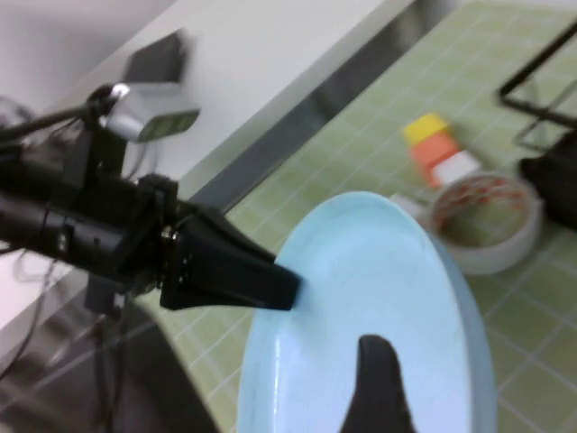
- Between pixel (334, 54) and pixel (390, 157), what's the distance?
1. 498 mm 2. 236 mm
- 2. 236 mm
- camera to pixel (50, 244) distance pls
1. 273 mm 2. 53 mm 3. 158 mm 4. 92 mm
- 1. 273 mm
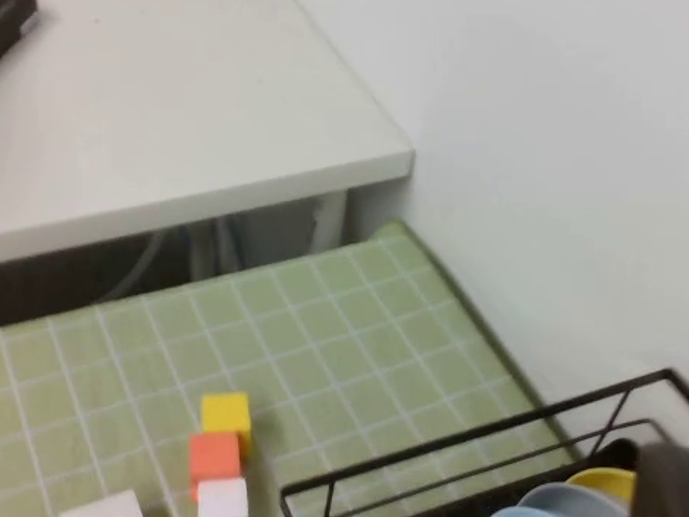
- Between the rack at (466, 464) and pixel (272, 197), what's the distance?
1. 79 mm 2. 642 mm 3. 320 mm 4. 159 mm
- 3. 320 mm
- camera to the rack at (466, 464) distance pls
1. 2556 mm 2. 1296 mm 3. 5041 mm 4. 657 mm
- 4. 657 mm
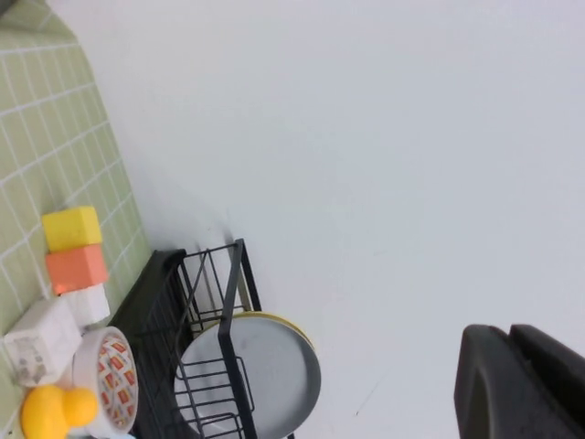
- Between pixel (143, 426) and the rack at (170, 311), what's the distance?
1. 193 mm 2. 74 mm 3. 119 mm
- 1. 193 mm
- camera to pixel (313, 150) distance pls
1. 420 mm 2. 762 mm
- 2. 762 mm
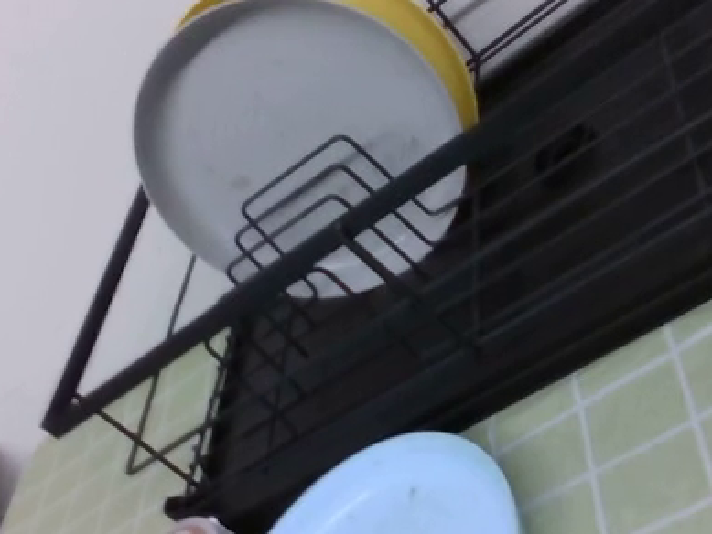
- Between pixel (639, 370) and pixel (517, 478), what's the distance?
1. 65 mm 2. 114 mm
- 1. 65 mm
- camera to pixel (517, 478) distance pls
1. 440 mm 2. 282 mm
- 1. 440 mm
